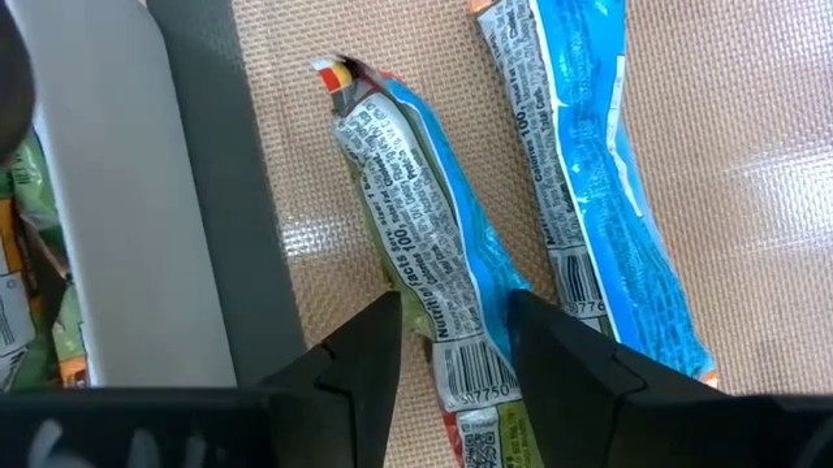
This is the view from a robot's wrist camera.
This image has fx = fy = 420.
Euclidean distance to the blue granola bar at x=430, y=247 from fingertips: 2.0 centimetres.
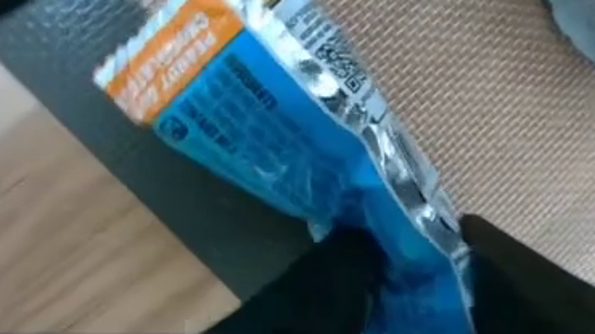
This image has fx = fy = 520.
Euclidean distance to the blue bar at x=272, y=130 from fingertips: 4.3 centimetres.
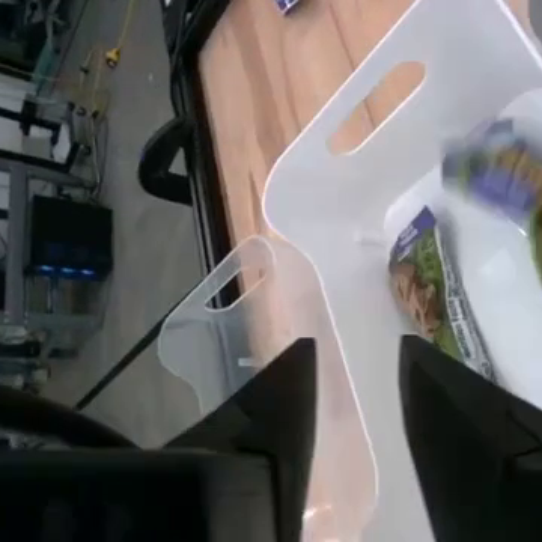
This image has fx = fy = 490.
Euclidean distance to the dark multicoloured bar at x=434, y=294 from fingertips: 13.6 centimetres.
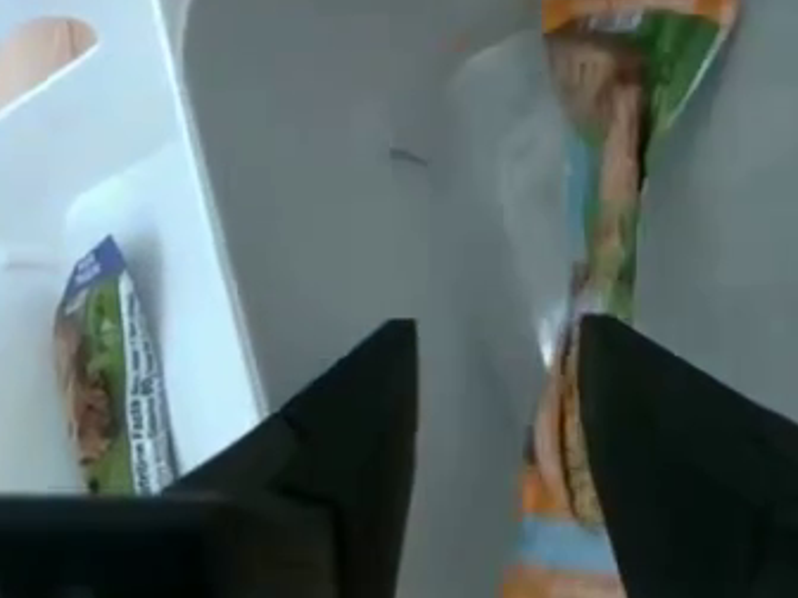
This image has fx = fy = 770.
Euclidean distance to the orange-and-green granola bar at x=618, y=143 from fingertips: 7.3 centimetres.
